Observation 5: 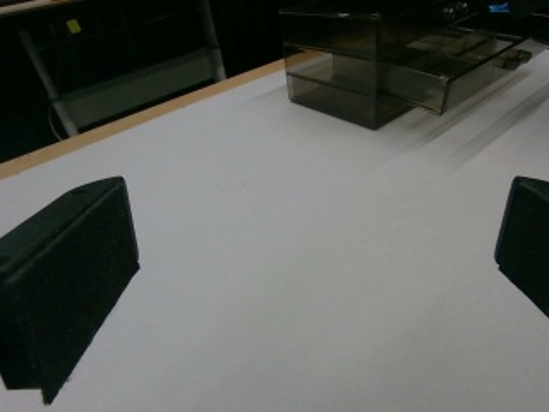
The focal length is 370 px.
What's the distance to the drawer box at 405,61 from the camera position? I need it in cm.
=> roughly 34.8 centimetres
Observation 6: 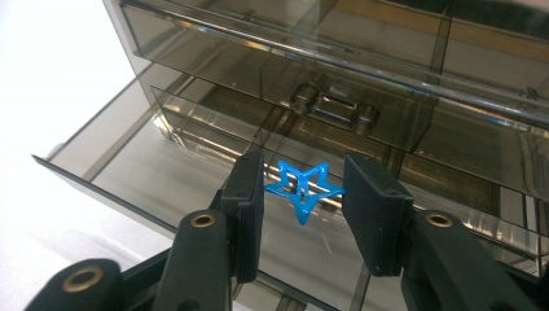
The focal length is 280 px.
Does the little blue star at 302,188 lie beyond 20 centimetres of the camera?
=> no
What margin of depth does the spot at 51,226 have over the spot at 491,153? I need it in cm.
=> roughly 6.5 centimetres
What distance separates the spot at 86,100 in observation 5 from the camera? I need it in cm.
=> roughly 156.4 centimetres
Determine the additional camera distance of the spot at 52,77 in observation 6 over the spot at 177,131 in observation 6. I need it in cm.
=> roughly 3.5 centimetres
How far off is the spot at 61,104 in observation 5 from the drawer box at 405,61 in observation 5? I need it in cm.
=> roughly 156.0 centimetres
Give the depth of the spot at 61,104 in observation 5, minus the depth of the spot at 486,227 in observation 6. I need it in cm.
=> 135.3 centimetres
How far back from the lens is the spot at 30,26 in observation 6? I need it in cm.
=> roughly 29.1 centimetres
